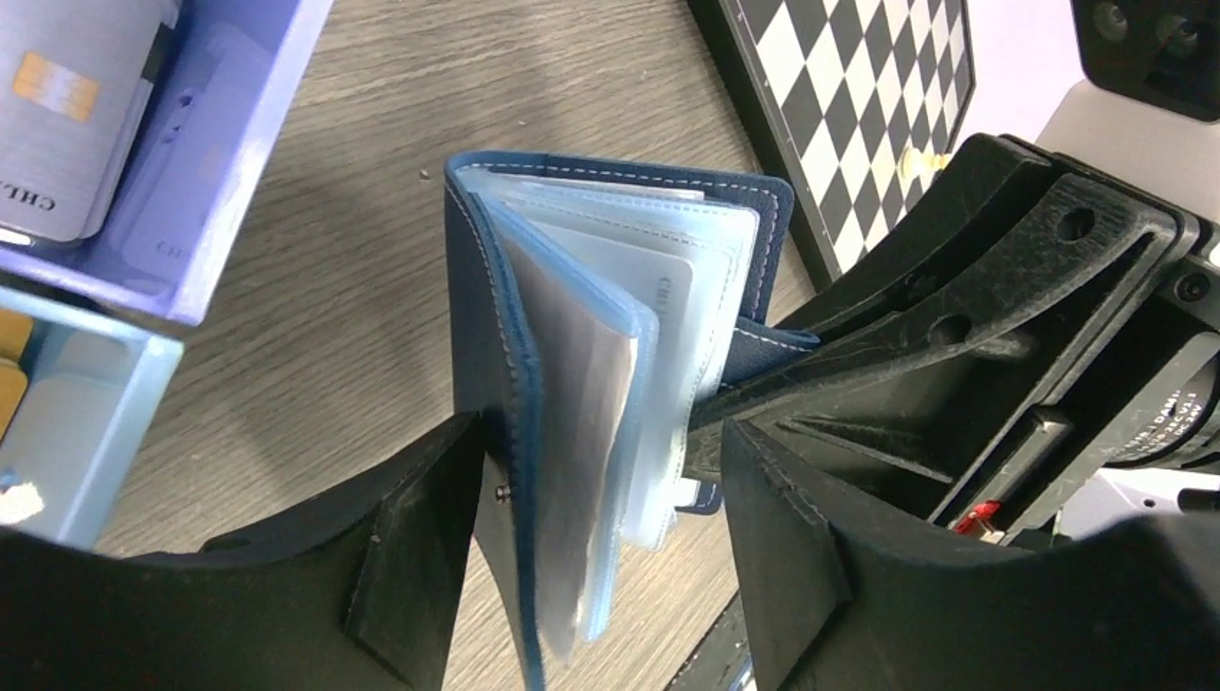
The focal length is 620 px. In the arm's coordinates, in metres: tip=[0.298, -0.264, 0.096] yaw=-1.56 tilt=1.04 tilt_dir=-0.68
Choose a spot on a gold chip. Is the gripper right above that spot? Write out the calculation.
Gold chip: pixel (58, 108)
Going straight down, the gripper lands at: (415, 378)
Offset right in the image: about -0.085 m
Offset up in the image: about 0.068 m
Image right, in the arm's axes = (cos(yaw), sin(yaw)) = (cos(-1.56), sin(-1.56)) = (0.011, -1.000)
Image up, in the arm's axes = (-sin(yaw), cos(yaw)) = (1.000, 0.011)
Move = offset right * image right + offset up * image up = -0.085 * (0.011, -1.000) + 0.068 * (1.000, 0.011) = (0.067, 0.086) m
New position = tip + move = (0.298, -0.264) + (0.067, 0.086) = (0.365, -0.178) m
Length of the move = sqrt(0.067^2 + 0.086^2) = 0.109 m
Lined up (within 0.02 m)? 0.109 >= 0.02, so no
